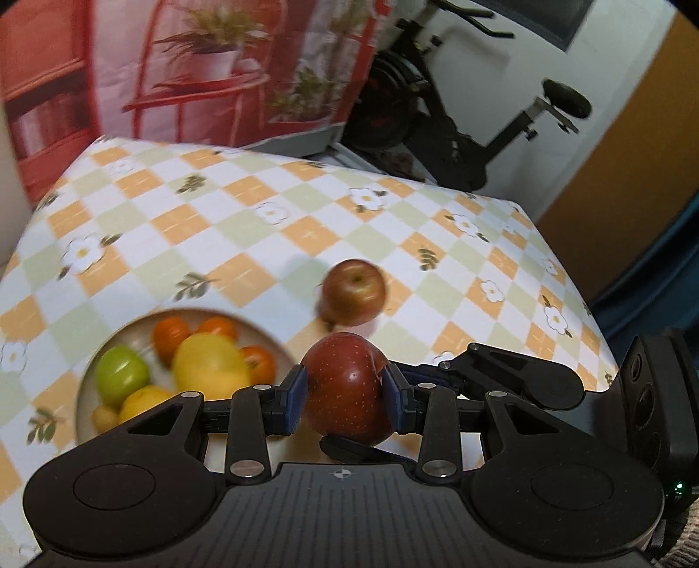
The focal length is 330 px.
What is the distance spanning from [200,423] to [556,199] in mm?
1041

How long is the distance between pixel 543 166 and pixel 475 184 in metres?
0.388

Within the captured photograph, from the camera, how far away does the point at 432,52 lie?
121.3cm

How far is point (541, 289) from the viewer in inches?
19.20

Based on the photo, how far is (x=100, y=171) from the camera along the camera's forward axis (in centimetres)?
35.4

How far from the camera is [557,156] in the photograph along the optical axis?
1.141 m

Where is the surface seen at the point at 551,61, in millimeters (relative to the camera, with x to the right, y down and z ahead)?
(889, -996, 909)

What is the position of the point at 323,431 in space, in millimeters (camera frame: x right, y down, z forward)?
(-10, 71, 162)

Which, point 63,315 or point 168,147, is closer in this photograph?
point 63,315

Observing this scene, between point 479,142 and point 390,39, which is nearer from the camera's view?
point 390,39

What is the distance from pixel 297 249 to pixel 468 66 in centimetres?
141.7

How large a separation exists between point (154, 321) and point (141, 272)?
8.0 centimetres

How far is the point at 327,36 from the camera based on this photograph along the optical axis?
831 millimetres

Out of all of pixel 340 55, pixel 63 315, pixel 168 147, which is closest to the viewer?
pixel 63 315

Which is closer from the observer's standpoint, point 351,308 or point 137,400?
point 137,400

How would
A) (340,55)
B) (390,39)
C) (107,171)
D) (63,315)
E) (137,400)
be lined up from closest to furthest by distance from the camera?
(137,400) < (63,315) < (107,171) < (340,55) < (390,39)

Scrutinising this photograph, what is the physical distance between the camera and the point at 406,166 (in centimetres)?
149.0

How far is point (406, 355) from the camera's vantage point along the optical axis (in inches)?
13.02

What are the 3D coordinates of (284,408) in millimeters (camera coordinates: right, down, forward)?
(-20, 38, 103)

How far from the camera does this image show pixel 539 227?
880 millimetres

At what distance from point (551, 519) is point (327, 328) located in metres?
0.289

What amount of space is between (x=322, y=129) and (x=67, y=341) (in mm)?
1249

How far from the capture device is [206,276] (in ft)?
1.031
